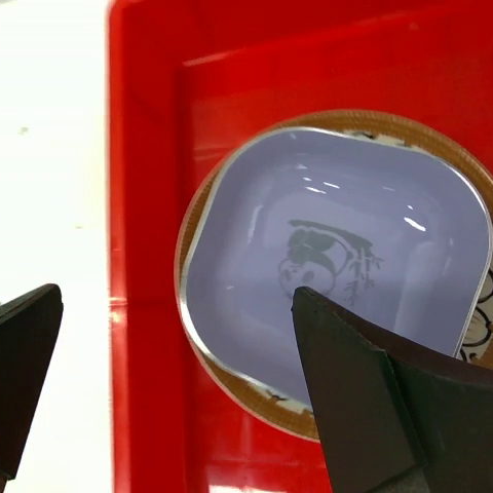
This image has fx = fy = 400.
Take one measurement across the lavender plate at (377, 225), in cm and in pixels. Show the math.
Real size ≈ 14.5 cm
Edges: (201, 218), (470, 317)
Size in the image = √((470 − 201)² + (317 − 218)²) = 287 px
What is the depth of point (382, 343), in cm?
9.0
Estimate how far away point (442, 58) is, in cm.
27.5
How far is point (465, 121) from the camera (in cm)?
26.6
